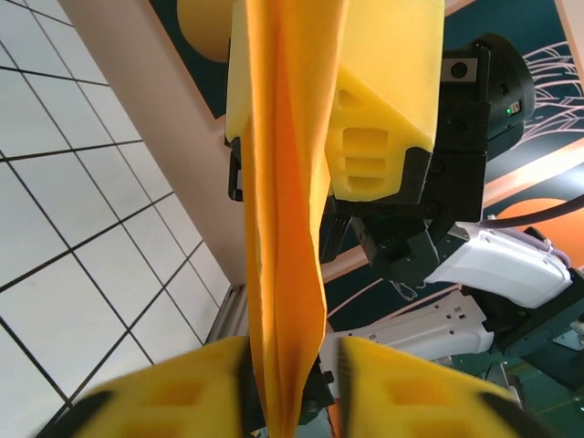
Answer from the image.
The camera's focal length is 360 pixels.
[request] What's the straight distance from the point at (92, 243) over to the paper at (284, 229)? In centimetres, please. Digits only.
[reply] 39.3
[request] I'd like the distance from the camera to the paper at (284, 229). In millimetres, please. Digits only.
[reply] 55
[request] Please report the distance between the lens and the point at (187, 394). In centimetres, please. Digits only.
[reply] 7.1
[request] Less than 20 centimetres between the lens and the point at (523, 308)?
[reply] No.
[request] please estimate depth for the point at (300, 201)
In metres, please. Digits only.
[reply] 0.054
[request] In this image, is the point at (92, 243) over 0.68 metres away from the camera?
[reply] No.
